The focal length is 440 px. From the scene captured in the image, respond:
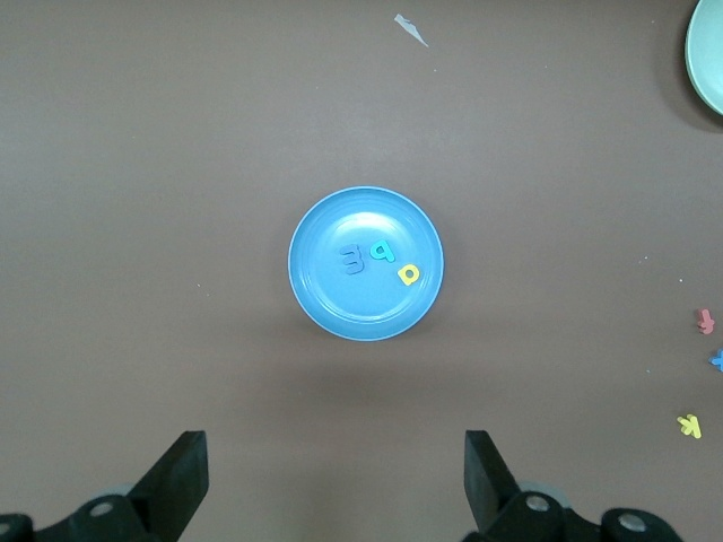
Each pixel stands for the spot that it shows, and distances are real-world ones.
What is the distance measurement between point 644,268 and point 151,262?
2.144ft

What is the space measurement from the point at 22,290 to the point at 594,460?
826mm

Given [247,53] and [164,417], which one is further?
[164,417]

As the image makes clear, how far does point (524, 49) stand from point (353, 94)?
0.724 feet

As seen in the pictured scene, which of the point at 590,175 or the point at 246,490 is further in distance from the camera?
the point at 246,490

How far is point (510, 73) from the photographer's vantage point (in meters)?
0.545

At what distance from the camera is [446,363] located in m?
0.592

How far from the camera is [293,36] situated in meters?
0.547

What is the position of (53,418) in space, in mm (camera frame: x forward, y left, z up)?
(619, 444, -203)

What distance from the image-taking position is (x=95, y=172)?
0.575 metres

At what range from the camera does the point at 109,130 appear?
1.862 feet

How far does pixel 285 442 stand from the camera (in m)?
0.613

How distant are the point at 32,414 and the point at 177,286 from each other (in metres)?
0.290

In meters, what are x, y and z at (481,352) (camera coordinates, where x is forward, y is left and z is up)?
(0.589, -0.157, -0.103)

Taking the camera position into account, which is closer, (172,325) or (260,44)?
(260,44)

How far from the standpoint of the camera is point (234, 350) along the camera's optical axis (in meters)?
0.599

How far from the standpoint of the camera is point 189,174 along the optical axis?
57.2 centimetres

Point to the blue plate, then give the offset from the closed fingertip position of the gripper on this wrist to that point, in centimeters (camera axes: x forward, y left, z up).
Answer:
(362, 311), offset (41.1, -0.7, 1.6)
